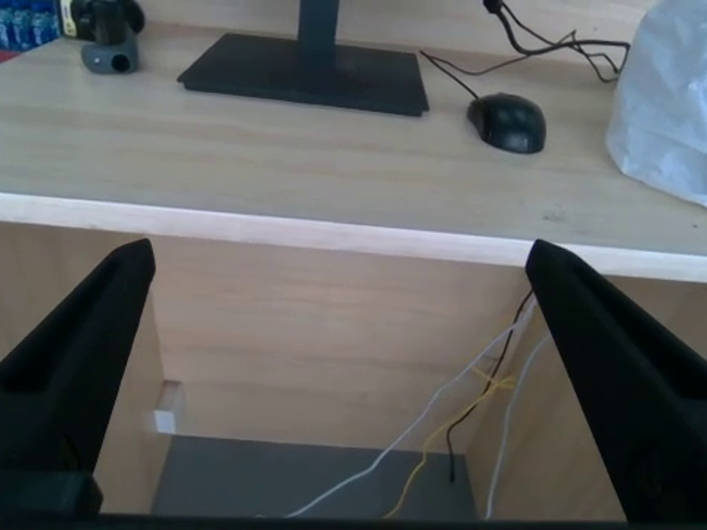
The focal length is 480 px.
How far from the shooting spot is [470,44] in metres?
0.666

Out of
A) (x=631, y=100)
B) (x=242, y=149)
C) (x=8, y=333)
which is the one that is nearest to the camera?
(x=242, y=149)

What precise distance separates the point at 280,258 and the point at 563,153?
1.686ft

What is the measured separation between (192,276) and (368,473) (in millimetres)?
612

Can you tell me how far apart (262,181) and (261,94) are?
155 mm

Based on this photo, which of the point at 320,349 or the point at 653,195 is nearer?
the point at 653,195

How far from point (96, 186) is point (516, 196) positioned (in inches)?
10.21

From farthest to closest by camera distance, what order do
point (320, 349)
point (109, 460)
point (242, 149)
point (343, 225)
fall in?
point (320, 349) > point (109, 460) > point (242, 149) > point (343, 225)

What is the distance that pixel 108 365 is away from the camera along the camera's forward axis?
94 mm

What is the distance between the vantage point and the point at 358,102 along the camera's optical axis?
0.418 m

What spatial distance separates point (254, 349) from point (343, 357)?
181 mm

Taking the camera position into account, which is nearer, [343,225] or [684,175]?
[343,225]

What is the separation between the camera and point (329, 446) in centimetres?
111.7

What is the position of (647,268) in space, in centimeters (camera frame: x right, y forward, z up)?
(17.0, 29.5, -0.2)

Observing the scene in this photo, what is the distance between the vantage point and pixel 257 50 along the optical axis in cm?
49.2

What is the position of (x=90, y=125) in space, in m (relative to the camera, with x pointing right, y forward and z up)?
(-0.188, 0.327, 0.100)

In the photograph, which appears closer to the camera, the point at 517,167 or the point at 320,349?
the point at 517,167

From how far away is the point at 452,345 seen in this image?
95.2 cm

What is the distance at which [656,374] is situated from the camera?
0.294 ft

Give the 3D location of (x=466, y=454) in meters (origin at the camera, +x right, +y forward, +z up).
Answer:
(0.258, 1.129, -0.439)

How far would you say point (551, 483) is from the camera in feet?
2.684

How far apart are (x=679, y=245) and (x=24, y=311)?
544 mm

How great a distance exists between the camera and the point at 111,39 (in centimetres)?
42.7
